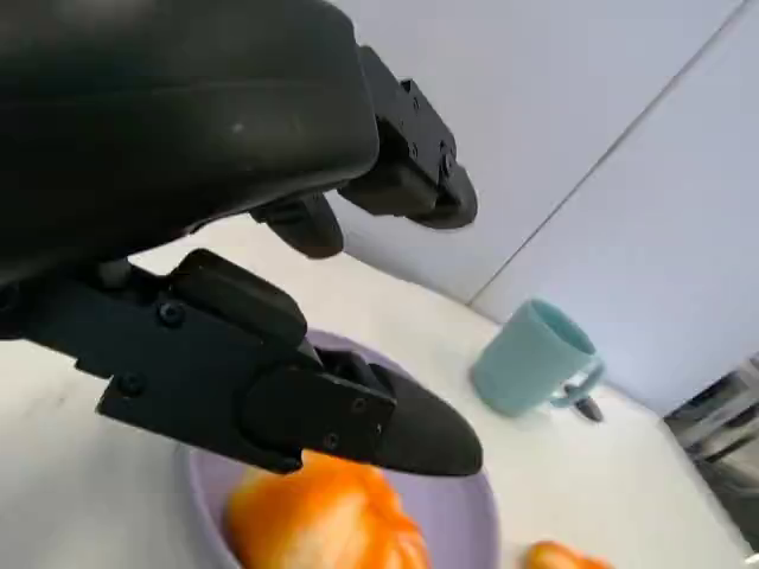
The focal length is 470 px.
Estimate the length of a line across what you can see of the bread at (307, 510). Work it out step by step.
Real span ≈ 8.7 cm
Edge pixels: (227, 510), (402, 510)
Span in pixels = 402 - 227 = 175 px
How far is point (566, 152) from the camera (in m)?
0.488
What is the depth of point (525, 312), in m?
0.435
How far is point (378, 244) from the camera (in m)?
0.568
